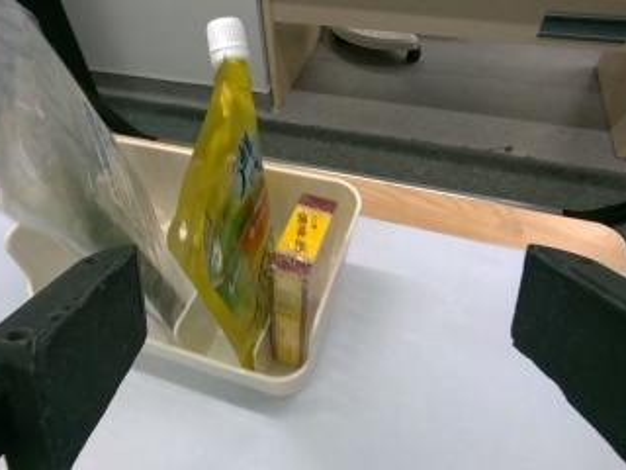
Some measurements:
distance camera the white cap @ column 225, row 40
211 mm
Between pixel column 323, row 20 and pixel column 580, row 390, which is nearer the lens?
Pixel column 580, row 390
quick q: pixel column 355, row 49 under 800 mm from the cam? (yes/no)
No
